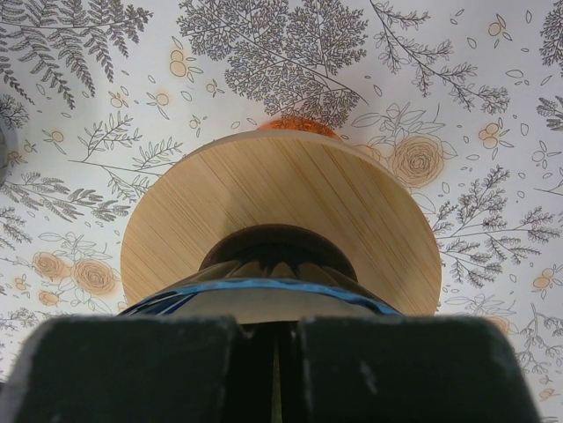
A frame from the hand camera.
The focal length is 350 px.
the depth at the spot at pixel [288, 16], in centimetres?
It's 21.4 centimetres away.
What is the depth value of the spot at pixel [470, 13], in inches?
Estimated at 8.2 inches.
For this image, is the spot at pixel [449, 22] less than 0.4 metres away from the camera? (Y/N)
Y
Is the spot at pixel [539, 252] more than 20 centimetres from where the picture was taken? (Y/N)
Y
